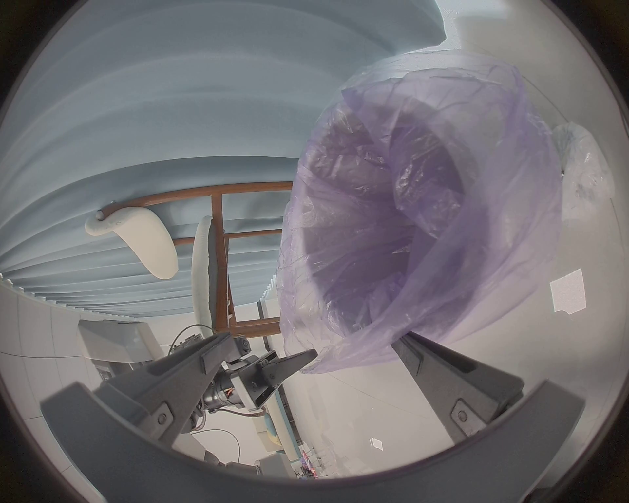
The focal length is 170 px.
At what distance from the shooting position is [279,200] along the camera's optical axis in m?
0.678

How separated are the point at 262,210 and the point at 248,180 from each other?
0.738 feet

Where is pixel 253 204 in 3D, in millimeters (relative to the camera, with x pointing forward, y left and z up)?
(628, 233, 183)

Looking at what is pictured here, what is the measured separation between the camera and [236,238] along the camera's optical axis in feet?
2.378

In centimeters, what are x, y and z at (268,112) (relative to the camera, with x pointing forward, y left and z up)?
(30.9, 10.1, 31.2)

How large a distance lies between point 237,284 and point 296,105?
1372mm

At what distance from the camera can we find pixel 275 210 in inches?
27.66

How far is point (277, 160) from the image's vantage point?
1.476ft

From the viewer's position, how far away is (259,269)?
1.152 meters

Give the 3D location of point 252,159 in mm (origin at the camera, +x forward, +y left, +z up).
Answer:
(413, 167, 252)

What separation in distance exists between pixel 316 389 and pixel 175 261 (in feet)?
3.905

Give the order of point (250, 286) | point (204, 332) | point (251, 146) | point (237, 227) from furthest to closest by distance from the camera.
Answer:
point (250, 286)
point (237, 227)
point (251, 146)
point (204, 332)

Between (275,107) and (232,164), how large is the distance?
7.25 inches

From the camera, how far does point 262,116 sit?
1.017ft

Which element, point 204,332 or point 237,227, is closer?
point 204,332

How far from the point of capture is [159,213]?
1.520 ft

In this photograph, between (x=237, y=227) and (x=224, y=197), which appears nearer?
(x=224, y=197)

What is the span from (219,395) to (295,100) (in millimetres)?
569

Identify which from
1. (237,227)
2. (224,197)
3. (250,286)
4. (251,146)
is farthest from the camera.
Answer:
(250,286)

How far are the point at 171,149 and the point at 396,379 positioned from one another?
79.9 centimetres

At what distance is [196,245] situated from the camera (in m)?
0.341

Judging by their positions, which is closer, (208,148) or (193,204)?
(208,148)

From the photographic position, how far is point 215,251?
17.57 inches
